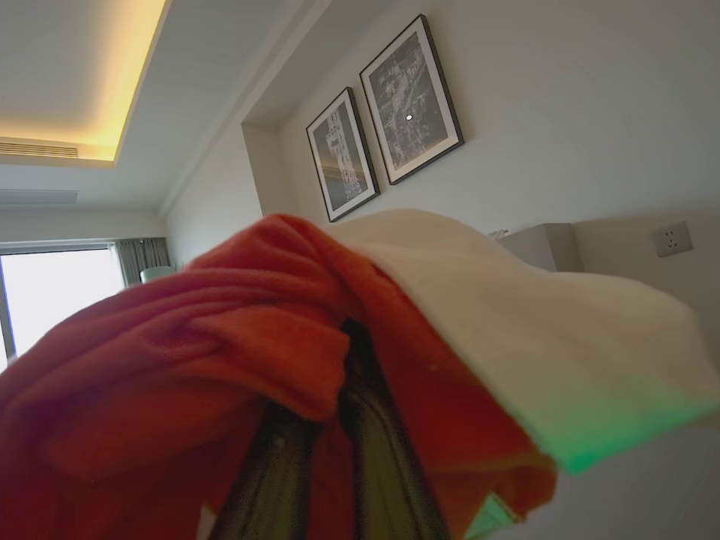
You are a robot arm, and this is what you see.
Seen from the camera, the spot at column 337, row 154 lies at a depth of 2.11 m.
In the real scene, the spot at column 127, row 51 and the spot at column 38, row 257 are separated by 2.14 m, point to point.
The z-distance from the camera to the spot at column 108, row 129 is 2.50 m.
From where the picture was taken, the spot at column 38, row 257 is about 2.99 m away.
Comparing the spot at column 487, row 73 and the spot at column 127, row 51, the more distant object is the spot at column 127, row 51.
